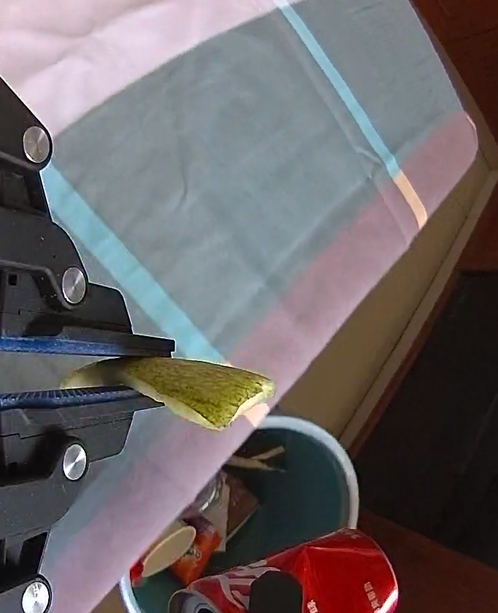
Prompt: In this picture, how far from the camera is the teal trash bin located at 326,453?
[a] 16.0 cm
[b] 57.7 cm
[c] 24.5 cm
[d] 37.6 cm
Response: [d] 37.6 cm

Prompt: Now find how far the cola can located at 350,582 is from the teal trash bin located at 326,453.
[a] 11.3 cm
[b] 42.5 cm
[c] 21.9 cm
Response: [c] 21.9 cm

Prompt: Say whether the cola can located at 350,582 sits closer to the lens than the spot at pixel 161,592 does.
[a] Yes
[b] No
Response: [a] Yes

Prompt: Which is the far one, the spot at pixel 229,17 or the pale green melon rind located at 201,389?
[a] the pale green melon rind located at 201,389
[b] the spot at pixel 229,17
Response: [b] the spot at pixel 229,17

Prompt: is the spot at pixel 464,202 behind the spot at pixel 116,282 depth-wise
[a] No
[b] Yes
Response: [b] Yes

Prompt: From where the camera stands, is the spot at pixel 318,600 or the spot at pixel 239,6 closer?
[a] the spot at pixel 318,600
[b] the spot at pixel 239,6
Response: [a] the spot at pixel 318,600

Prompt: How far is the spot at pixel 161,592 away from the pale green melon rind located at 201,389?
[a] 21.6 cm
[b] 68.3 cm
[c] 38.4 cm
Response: [c] 38.4 cm

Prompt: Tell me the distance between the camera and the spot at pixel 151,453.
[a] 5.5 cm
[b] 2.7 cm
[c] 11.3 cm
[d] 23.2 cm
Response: [d] 23.2 cm

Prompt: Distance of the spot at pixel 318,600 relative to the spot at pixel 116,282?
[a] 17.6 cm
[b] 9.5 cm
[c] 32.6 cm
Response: [a] 17.6 cm

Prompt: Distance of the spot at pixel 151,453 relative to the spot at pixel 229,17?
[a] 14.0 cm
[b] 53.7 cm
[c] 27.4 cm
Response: [c] 27.4 cm

